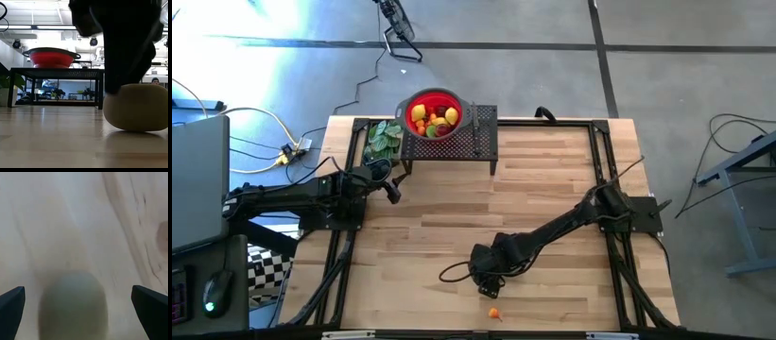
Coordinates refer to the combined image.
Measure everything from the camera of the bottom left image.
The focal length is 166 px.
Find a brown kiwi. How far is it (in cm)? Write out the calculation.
Position in the image: (74, 309)
Opposite edges: (38, 312), (107, 312)
Size in pixels = 107 - 38 = 69 px
Physical size: about 6.1 cm
Depth = focal length * physical size / size in pixels = 166 * 6.1 / 69 = 14.7 cm
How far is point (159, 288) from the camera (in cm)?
13.4
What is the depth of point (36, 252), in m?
0.14
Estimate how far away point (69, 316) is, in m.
0.15
